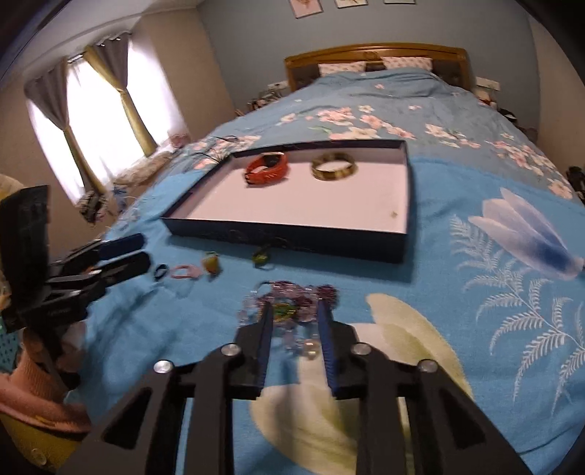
[request] Say the depth of point (339, 420). In cm, please.
[reply] 9.9 cm
[request] In three-dimensional space, how far apart are point (369, 110) and point (422, 282) (cm)?
[reply] 82.9 cm
[request] Estimate the distance that separates point (339, 420) and point (121, 287). In cm, please.
[reply] 29.6 cm
[request] Measure the straight-line distance from point (387, 240) to point (370, 217). In cm, please.
[reply] 6.1 cm
